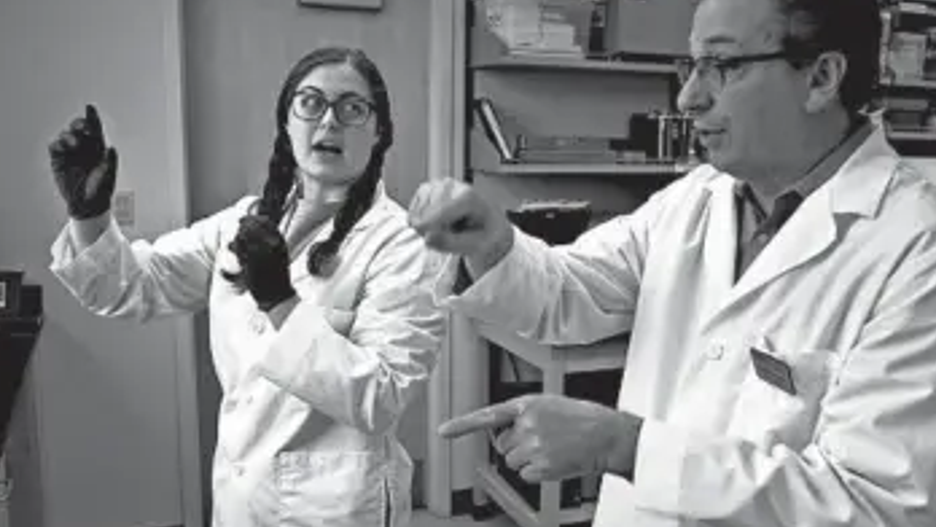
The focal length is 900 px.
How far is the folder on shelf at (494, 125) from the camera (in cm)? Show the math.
Opposite edges: (477, 97), (510, 162)
Physical size ≈ 23.6 cm
Apparent size = √((510 - 477)² + (162 - 97)²) = 73 px
Depth = focal length · physical size / apparent size = 900 · 23.6 / 73 = 291.0 cm
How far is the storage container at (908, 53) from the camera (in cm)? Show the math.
Opposite edges: (906, 31), (906, 81)
Physical size ≈ 18.6 cm
Apparent size = 81 - 31 = 50 px
Depth = focal length · physical size / apparent size = 900 · 18.6 / 50 = 334.8 cm
